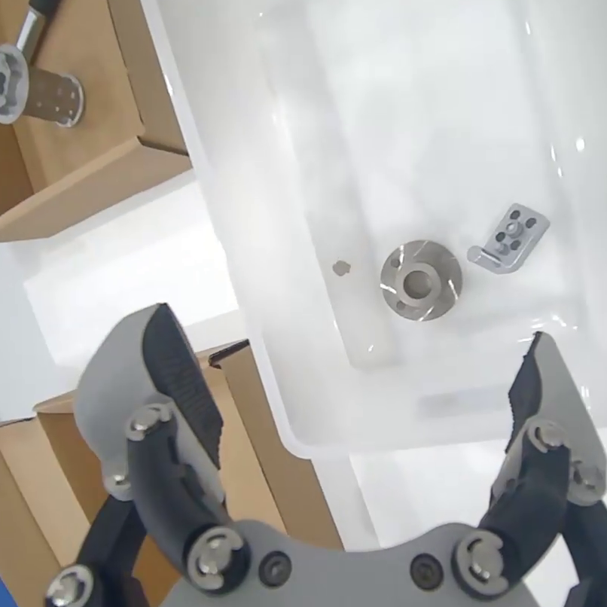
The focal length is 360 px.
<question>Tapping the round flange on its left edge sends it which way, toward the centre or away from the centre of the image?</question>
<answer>away from the centre</answer>
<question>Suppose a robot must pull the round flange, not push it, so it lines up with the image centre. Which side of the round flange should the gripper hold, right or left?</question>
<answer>left</answer>
